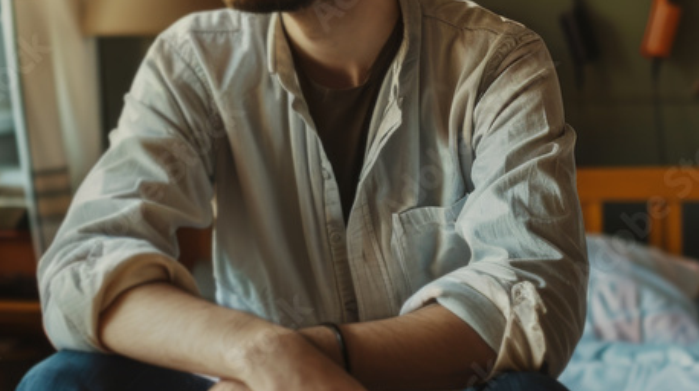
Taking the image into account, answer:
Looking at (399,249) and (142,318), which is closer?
(142,318)

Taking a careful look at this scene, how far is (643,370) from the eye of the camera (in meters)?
2.20

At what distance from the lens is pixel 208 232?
2552mm

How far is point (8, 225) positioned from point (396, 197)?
4.10 ft

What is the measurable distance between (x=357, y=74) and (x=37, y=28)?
4.22 ft

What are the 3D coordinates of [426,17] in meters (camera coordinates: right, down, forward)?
(0.10, -0.23, 1.48)

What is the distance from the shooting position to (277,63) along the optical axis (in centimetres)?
143

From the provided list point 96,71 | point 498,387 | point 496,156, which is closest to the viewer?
point 498,387

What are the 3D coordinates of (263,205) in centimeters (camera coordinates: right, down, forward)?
(-11, 1, 144)

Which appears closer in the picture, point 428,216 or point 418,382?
point 418,382

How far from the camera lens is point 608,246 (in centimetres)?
254

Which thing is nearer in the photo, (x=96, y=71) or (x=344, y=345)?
(x=344, y=345)

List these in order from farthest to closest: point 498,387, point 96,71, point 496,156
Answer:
1. point 96,71
2. point 496,156
3. point 498,387

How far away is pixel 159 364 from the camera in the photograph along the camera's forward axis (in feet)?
3.75

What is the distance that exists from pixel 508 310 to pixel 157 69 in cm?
57

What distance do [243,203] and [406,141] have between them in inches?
9.1

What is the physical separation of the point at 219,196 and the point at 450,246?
32 cm

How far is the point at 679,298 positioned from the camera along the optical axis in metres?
2.42

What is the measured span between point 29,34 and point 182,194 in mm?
1303

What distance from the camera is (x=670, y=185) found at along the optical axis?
2.83m

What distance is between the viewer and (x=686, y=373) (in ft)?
7.11

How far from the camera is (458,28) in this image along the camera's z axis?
147cm

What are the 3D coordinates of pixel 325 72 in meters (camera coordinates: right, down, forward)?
(-0.03, -0.16, 1.49)
